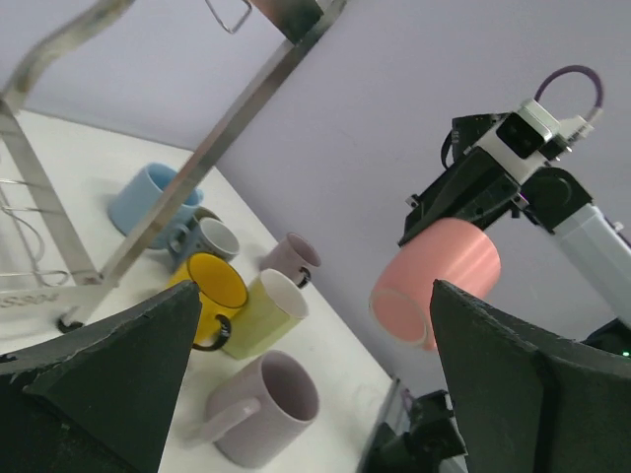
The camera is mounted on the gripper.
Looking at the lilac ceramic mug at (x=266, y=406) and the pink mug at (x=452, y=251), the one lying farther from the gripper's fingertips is the lilac ceramic mug.
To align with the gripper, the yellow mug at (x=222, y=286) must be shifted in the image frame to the right.
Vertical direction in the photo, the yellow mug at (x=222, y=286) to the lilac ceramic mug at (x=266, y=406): down.
